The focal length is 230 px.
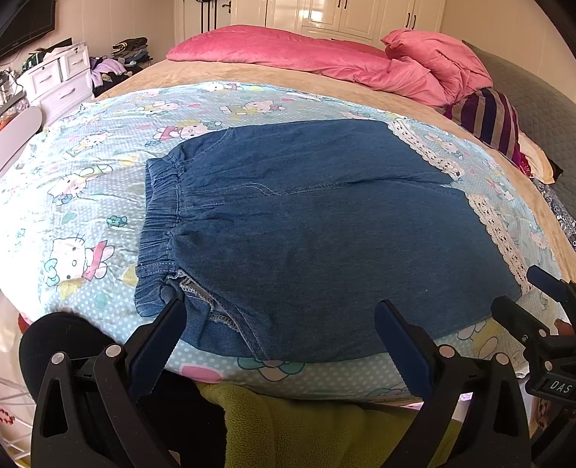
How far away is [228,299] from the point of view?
15.1cm

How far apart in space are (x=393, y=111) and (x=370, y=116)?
0.17 metres

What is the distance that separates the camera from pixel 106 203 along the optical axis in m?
0.22

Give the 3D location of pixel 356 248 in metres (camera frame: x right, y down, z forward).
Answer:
(0.065, 0.014, 0.213)

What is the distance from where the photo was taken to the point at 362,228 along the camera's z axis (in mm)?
230

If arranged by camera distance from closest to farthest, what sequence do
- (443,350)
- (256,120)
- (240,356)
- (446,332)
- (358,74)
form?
(443,350)
(240,356)
(446,332)
(256,120)
(358,74)

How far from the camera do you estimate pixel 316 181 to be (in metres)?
0.27

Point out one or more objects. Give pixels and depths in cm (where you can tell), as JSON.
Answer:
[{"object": "pink quilt", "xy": [321, 57], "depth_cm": 72.4}, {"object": "light-blue cartoon-print sheet", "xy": [76, 200]}, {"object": "striped cloth", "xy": [490, 121]}]

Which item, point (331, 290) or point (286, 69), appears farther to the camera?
point (286, 69)

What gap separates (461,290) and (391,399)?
13.3 cm

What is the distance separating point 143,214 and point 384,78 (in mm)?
902

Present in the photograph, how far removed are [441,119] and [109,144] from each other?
1033 millimetres

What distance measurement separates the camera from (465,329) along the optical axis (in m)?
0.17

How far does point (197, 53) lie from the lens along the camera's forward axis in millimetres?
857

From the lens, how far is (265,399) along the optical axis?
5.09 inches

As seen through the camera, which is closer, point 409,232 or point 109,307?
point 109,307

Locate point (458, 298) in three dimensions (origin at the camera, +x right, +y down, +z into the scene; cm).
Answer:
(17.6, 6.5, 18.6)

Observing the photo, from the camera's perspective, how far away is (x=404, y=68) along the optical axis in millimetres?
638
